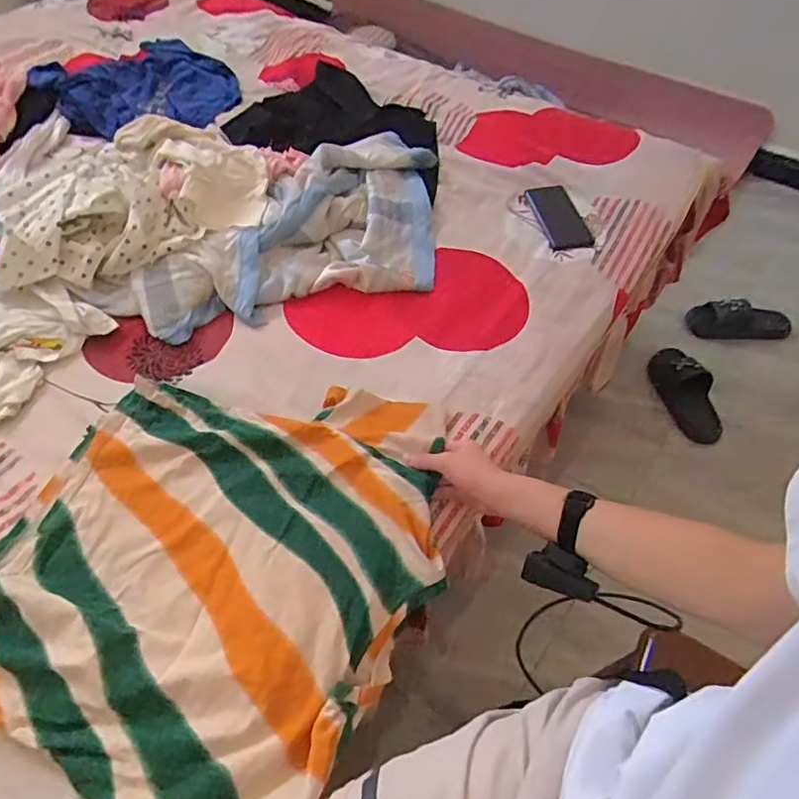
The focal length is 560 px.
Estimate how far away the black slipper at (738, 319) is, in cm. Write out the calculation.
Edges: (684, 318), (790, 320)
Real size across the view ≈ 28.9 cm
Size in the image = √((790 - 684)² + (320 - 318)²) = 106 px
Depth = focal length × real size / size in the image = 560 × 28.9 / 106 = 152.7 cm
